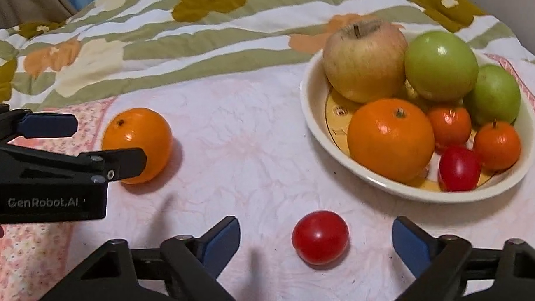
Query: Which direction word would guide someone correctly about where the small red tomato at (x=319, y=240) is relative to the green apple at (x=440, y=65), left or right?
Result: Left
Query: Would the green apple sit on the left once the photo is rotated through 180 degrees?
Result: Yes
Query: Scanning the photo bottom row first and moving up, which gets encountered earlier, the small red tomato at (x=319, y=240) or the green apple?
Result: The small red tomato
